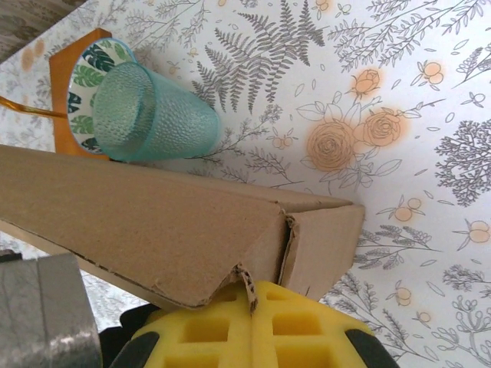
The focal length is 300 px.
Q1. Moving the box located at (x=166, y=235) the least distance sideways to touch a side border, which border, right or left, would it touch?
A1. left

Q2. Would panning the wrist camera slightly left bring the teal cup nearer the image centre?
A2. yes

